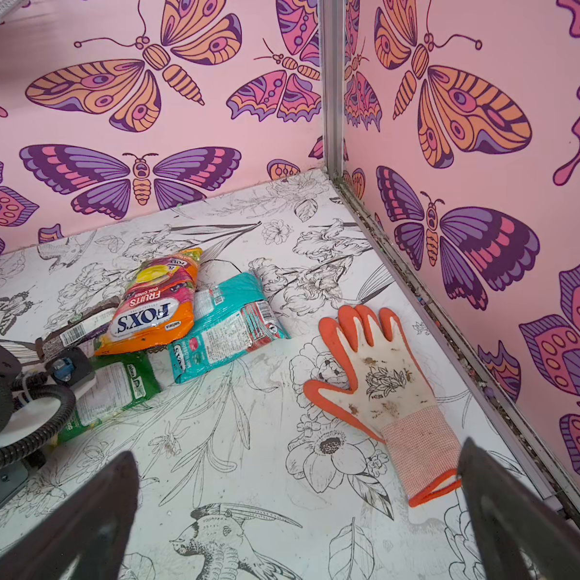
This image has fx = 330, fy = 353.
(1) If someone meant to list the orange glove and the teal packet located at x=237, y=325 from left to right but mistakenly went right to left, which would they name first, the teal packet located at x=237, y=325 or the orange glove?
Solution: the orange glove
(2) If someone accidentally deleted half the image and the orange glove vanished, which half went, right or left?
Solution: right
